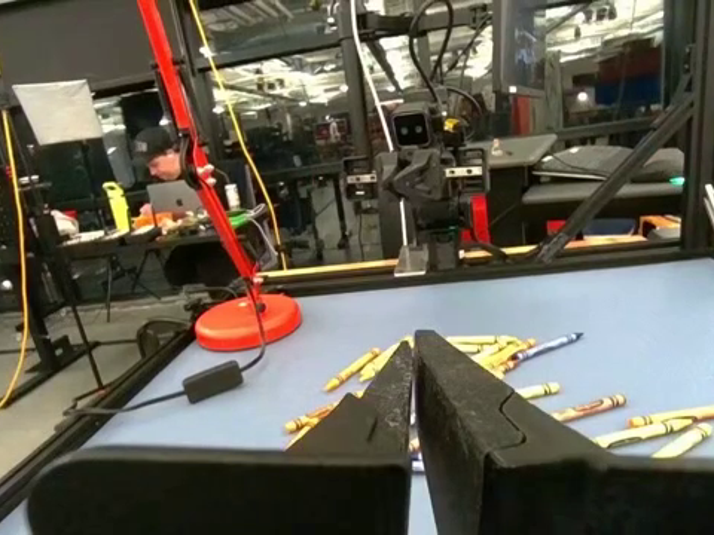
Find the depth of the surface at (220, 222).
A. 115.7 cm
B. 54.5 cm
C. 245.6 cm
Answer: B. 54.5 cm
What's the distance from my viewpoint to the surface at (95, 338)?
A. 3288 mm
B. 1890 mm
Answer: A. 3288 mm
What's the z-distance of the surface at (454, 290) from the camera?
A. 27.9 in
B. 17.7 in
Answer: A. 27.9 in
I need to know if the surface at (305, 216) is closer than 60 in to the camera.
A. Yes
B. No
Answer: B. No
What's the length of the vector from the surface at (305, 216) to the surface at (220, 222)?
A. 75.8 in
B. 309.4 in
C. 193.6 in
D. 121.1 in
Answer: D. 121.1 in
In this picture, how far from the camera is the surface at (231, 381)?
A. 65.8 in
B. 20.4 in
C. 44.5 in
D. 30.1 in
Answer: B. 20.4 in
